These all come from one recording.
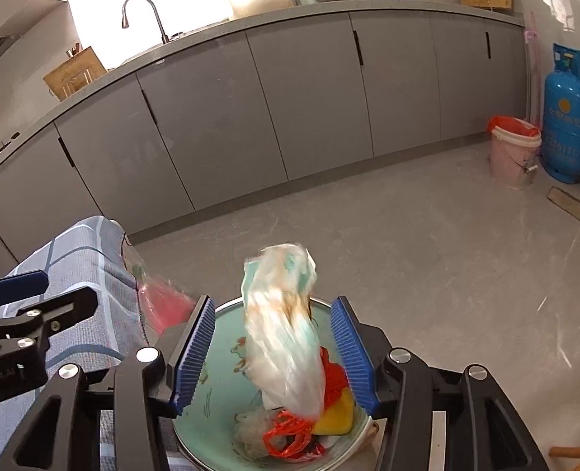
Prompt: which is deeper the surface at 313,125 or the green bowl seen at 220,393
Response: surface at 313,125

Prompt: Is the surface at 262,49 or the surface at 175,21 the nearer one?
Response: surface at 262,49

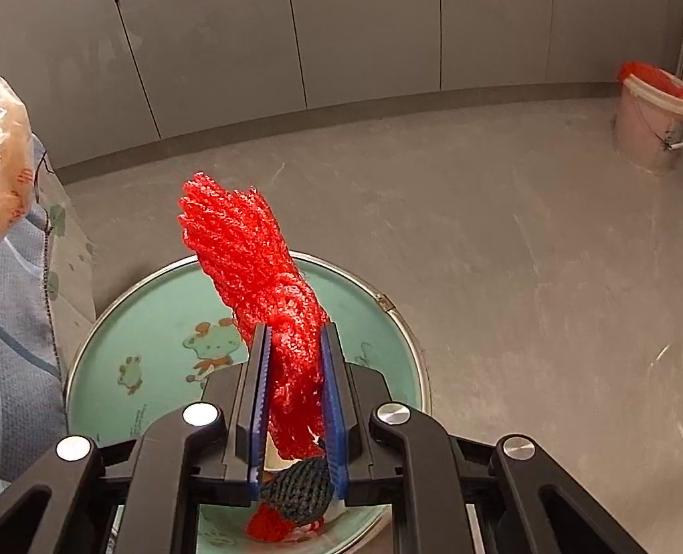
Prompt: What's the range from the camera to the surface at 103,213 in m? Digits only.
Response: 0.972

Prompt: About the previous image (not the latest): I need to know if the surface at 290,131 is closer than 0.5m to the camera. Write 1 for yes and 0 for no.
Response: 0

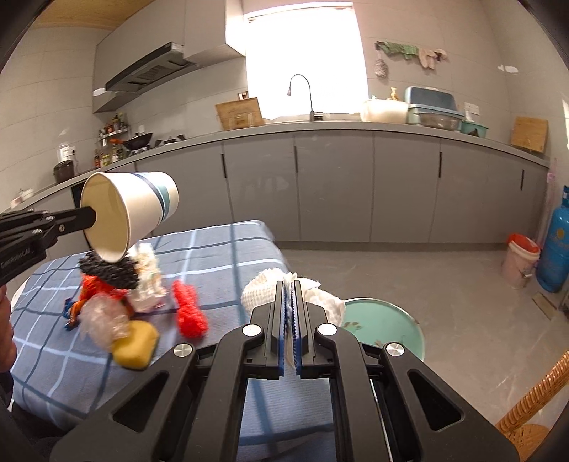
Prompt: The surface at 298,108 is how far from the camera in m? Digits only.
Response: 1.492

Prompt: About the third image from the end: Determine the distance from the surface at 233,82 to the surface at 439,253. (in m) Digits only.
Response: 0.920

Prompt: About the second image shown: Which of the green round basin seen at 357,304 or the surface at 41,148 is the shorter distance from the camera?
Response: green round basin seen at 357,304

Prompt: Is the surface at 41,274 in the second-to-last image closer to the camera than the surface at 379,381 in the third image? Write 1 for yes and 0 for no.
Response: 0

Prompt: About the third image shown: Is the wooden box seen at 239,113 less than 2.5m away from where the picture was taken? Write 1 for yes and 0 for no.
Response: 1

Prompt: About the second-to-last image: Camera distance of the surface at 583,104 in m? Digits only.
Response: 1.211

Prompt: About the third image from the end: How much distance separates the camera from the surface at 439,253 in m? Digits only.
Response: 0.811

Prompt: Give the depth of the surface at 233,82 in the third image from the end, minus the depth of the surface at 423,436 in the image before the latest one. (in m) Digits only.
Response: 0.816

